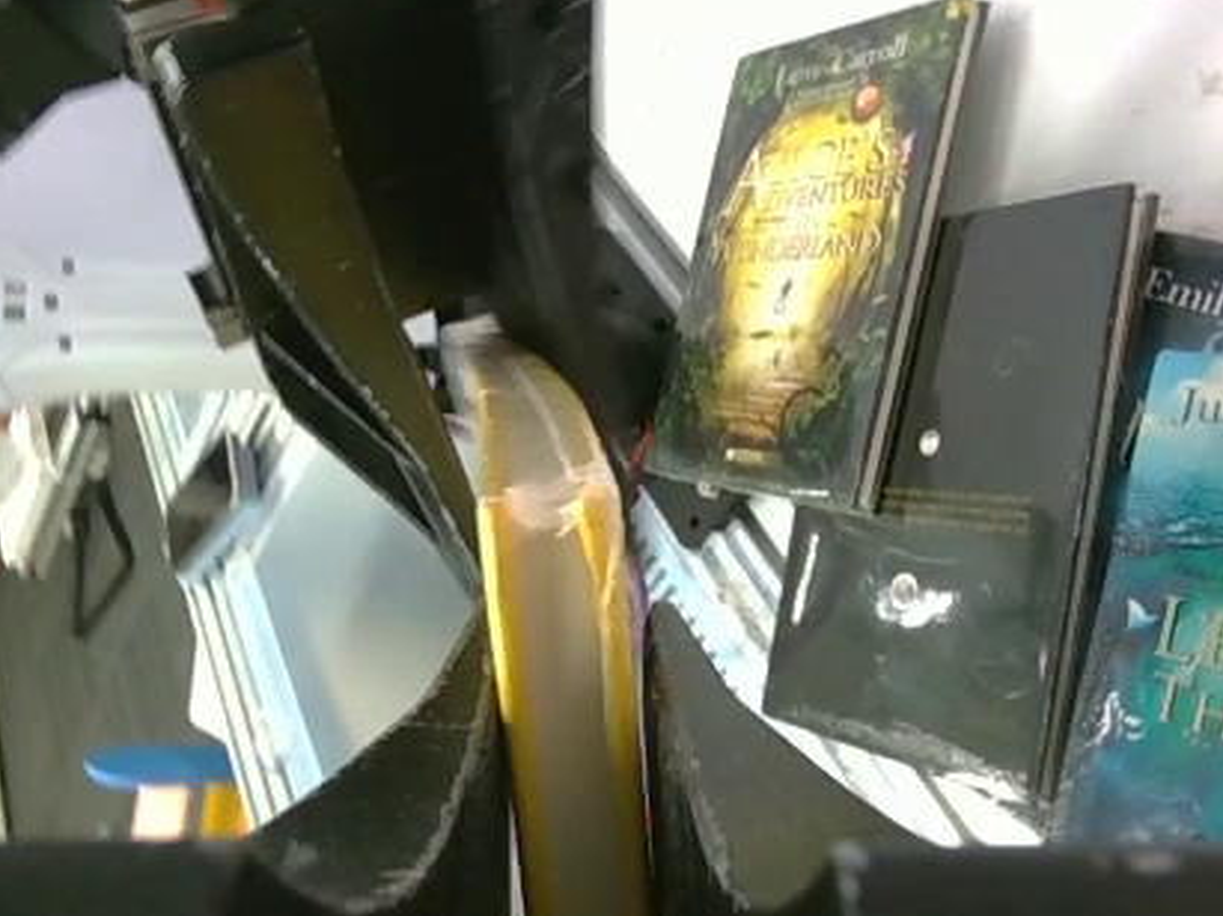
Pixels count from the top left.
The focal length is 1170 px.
In the camera's frame, with x right, y down, z forward, what is the (x, y, z) position of the green-gold book in cm?
Answer:
(9.4, -9.3, 51.1)
